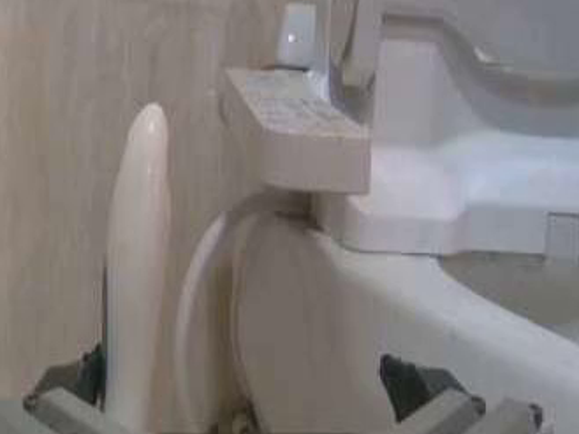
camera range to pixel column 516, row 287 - 0.488 m
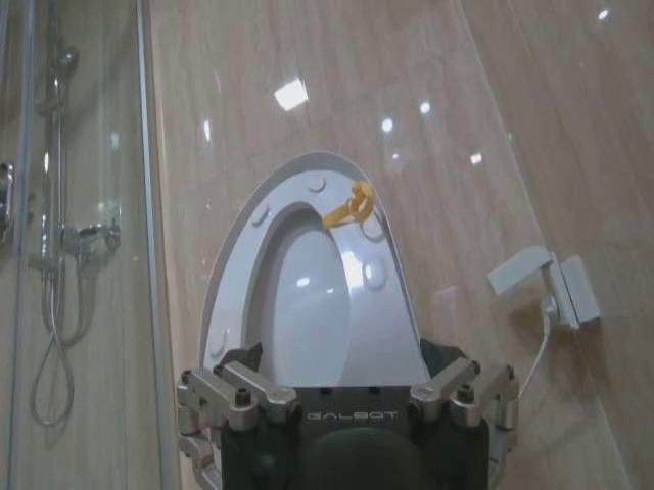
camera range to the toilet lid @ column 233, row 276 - 0.652 m
